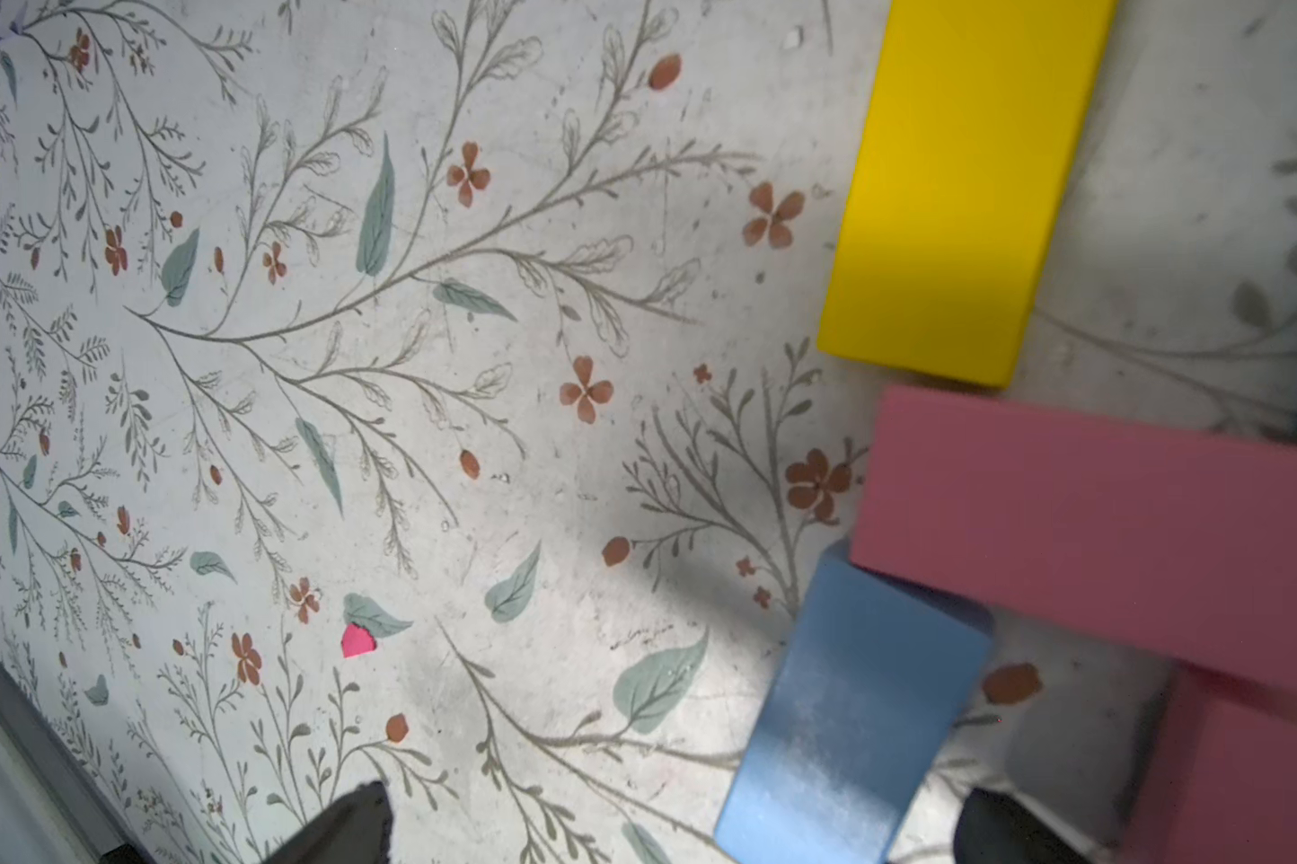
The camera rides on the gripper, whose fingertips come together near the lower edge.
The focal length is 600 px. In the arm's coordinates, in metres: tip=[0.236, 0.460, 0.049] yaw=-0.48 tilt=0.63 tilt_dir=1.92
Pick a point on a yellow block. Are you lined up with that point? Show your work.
Yellow block: pixel (965, 168)
Going straight down, the gripper lands at: (743, 760)
Gap right in the picture ≈ 0.036 m
Gap up in the picture ≈ 0.094 m
Picture right, in the arm's axes = (cos(yaw), sin(yaw)) = (cos(-0.48), sin(-0.48)) = (0.887, -0.462)
Picture up, in the arm's axes = (-sin(yaw), cos(yaw)) = (0.462, 0.887)
Move = gap right * picture right + gap up * picture up = 0.036 * (0.887, -0.462) + 0.094 * (0.462, 0.887) = (0.075, 0.067) m
Goal = tip + move = (0.236, 0.460) + (0.075, 0.067) = (0.311, 0.527) m
Length of the move = sqrt(0.075^2 + 0.067^2) = 0.101 m
Lined up (within 0.02 m)? 0.101 >= 0.02, so no
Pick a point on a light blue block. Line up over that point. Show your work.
Light blue block: pixel (853, 747)
Going straight down, the gripper lands at: (743, 760)
Gap right in the picture ≈ 0.020 m
Gap up in the picture ≈ 0.007 m
Picture right, in the arm's axes = (cos(yaw), sin(yaw)) = (cos(-0.48), sin(-0.48)) = (0.887, -0.462)
Picture up, in the arm's axes = (-sin(yaw), cos(yaw)) = (0.462, 0.887)
Move = gap right * picture right + gap up * picture up = 0.020 * (0.887, -0.462) + 0.007 * (0.462, 0.887) = (0.021, -0.003) m
Goal = tip + move = (0.236, 0.460) + (0.021, -0.003) = (0.257, 0.457) m
Length of the move = sqrt(0.021^2 + (-0.003)^2) = 0.021 m
Already lined up (within 0.02 m)? 0.021 >= 0.02, so no
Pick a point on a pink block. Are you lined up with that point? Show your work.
Pink block: pixel (1116, 521)
Going straight down, the gripper lands at: (743, 760)
Gap right in the picture ≈ 0.057 m
Gap up in the picture ≈ 0.047 m
Picture right, in the arm's axes = (cos(yaw), sin(yaw)) = (cos(-0.48), sin(-0.48)) = (0.887, -0.462)
Picture up, in the arm's axes = (-sin(yaw), cos(yaw)) = (0.462, 0.887)
Move = gap right * picture right + gap up * picture up = 0.057 * (0.887, -0.462) + 0.047 * (0.462, 0.887) = (0.072, 0.015) m
Goal = tip + move = (0.236, 0.460) + (0.072, 0.015) = (0.308, 0.475) m
Length of the move = sqrt(0.072^2 + 0.015^2) = 0.074 m
Lined up (within 0.02 m)? 0.074 >= 0.02, so no
